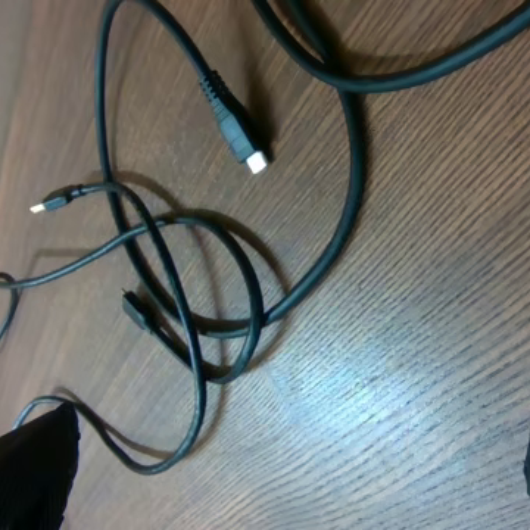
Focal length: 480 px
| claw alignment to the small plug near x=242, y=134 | 2.9 centimeters to the left, 3.7 centimeters up |
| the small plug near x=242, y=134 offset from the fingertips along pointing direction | 13.2 centimeters |
